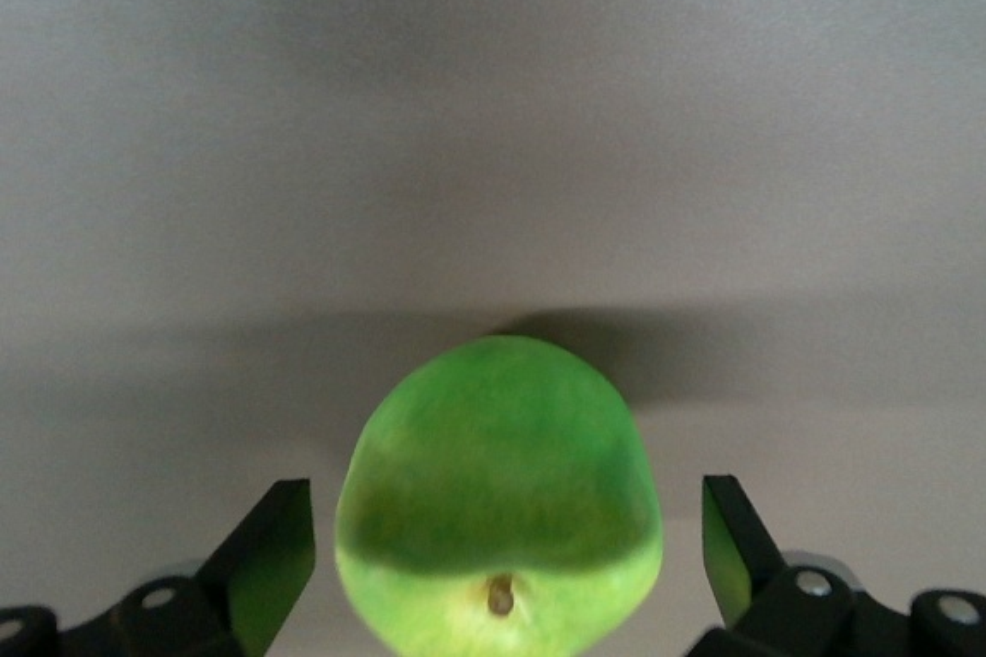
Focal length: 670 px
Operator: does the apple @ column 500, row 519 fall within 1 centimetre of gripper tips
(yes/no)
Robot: no
